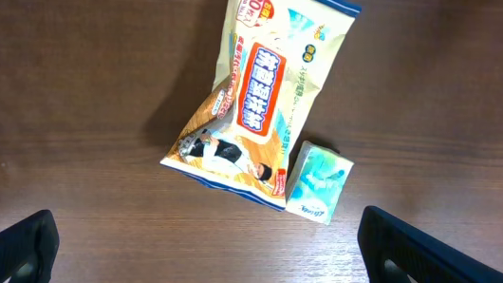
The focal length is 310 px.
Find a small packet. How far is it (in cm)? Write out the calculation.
Location: (320, 172)
Endpoints: (303, 216), (329, 150)
Size in pixels = √((329 - 303)² + (216 - 150)²) = 71 px
Actual size ≈ 7.4 cm
Depth = focal length × actual size / size in pixels = 310 × 7.4 / 71 = 32.3 cm
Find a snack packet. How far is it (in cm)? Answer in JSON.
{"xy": [288, 21], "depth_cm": 30.0}
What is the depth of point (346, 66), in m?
0.338
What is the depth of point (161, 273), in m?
0.345
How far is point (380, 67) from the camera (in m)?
0.341
